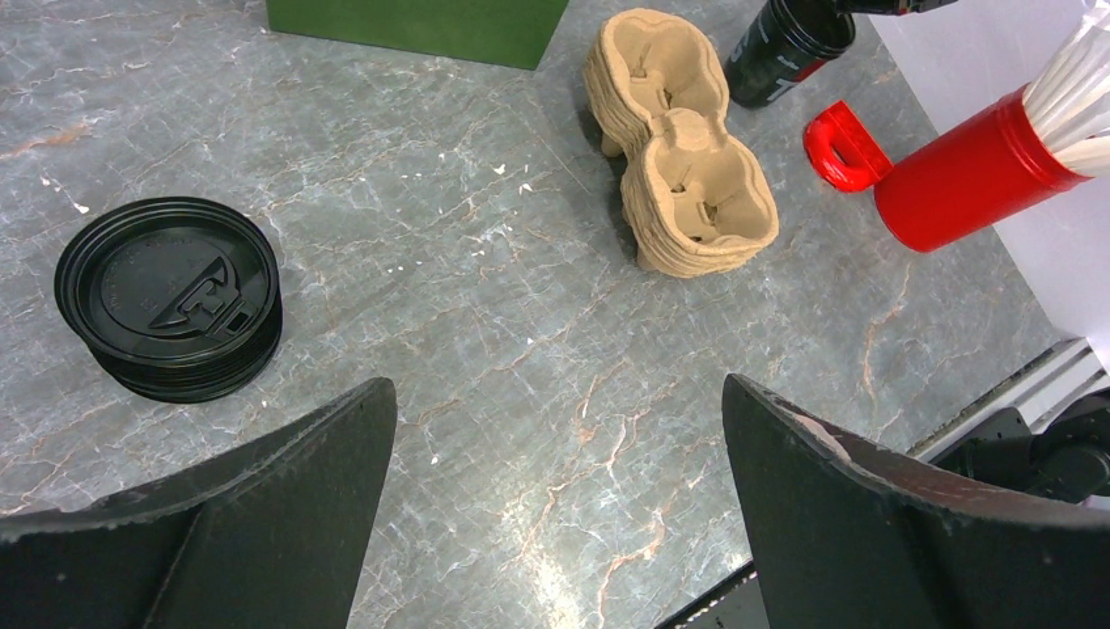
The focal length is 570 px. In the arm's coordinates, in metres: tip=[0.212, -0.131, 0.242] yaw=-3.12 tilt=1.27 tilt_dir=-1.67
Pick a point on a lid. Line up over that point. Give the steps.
Lid: at (168, 295)
Where the gripper would land: (426, 474)
Gap right in the image ≈ -0.143 m
Gap up in the image ≈ 0.076 m
Image right, in the arm's axes = (cos(yaw), sin(yaw)) = (cos(-3.12), sin(-3.12)) = (-1.000, -0.022)
Image up, in the arm's axes = (-sin(yaw), cos(yaw)) = (0.022, -1.000)
Move = gap right × image right + gap up × image up = -0.143 × (-1.000, -0.022) + 0.076 × (0.022, -1.000) = (0.145, -0.073) m
Goal = tip + move = (0.212, -0.131) + (0.145, -0.073) = (0.357, -0.204) m
Distance to move = √(0.145² + (-0.073)²) = 0.162 m
Lined up already (within 0.02 m)? 0.162 ≥ 0.02, so no
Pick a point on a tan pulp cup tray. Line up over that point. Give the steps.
Tan pulp cup tray: at (699, 203)
Where the gripper would land: (426, 474)
Gap right in the image ≈ 0.197 m
Gap up in the image ≈ 0.215 m
Image right, in the arm's axes = (cos(yaw), sin(yaw)) = (cos(-3.12), sin(-3.12)) = (-1.000, -0.022)
Image up, in the arm's axes = (-sin(yaw), cos(yaw)) = (0.022, -1.000)
Move = gap right × image right + gap up × image up = 0.197 × (-1.000, -0.022) + 0.215 × (0.022, -1.000) = (-0.192, -0.219) m
Goal = tip + move = (0.212, -0.131) + (-0.192, -0.219) = (0.020, -0.350) m
Distance to move = √((-0.192)² + (-0.219)²) = 0.291 m
Lined up already (within 0.02 m)? 0.291 ≥ 0.02, so no
